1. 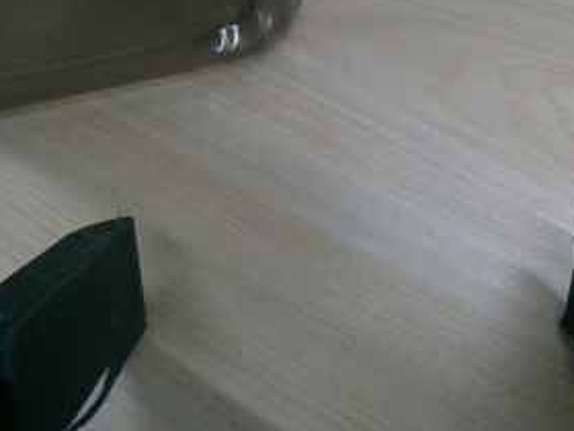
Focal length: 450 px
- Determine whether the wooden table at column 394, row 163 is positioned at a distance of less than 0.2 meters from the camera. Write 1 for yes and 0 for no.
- 1
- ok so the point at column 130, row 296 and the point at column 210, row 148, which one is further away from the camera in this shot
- the point at column 210, row 148
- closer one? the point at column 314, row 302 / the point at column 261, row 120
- the point at column 314, row 302
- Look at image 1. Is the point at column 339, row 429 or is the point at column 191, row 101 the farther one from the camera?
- the point at column 191, row 101
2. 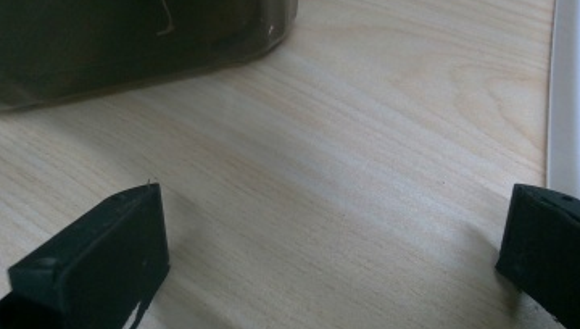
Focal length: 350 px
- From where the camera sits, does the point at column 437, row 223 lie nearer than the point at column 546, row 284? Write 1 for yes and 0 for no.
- 0
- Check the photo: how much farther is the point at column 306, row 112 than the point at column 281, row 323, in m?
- roughly 0.031 meters
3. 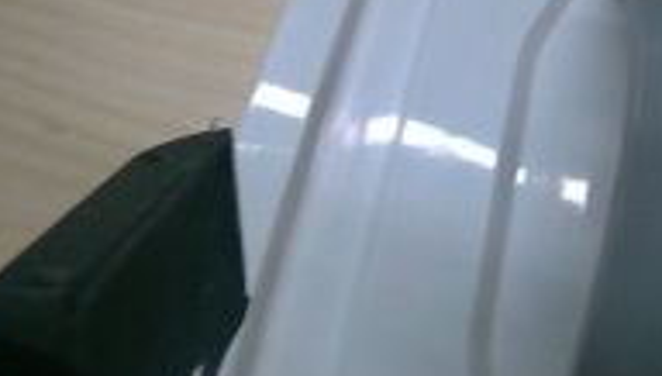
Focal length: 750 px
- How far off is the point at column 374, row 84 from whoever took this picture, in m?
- roughly 0.180 meters
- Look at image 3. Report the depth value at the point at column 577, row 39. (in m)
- roughly 0.174 meters
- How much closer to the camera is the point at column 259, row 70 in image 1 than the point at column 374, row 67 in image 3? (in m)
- 0.054 meters
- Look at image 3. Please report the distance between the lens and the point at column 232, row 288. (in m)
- roughly 0.096 meters
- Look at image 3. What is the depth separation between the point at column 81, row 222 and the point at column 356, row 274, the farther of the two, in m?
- roughly 0.089 meters
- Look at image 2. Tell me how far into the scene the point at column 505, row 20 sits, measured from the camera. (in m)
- roughly 0.139 meters
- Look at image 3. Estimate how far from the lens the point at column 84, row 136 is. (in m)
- roughly 0.197 meters
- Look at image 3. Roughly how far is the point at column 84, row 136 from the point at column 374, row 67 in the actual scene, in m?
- roughly 0.073 meters
